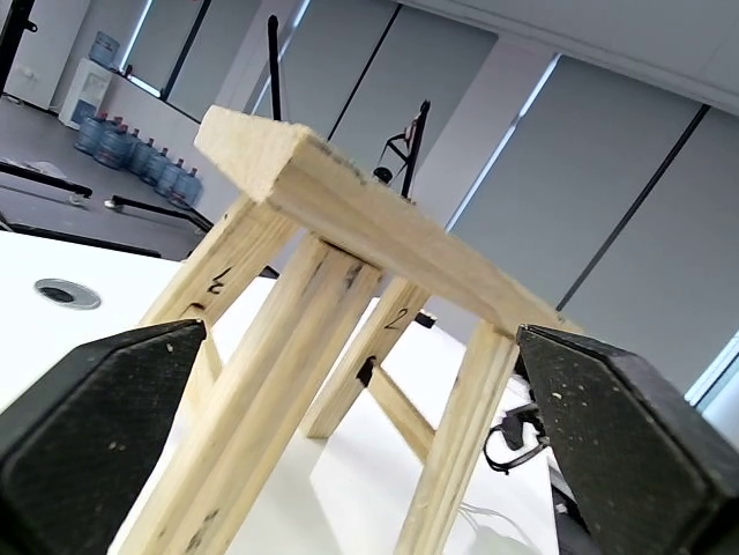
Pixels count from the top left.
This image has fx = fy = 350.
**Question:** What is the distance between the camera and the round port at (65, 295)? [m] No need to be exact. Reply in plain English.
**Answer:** Looks like 0.37m.

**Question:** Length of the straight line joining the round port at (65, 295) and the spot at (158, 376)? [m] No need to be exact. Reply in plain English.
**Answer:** roughly 0.40m

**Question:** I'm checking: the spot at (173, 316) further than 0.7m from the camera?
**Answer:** No

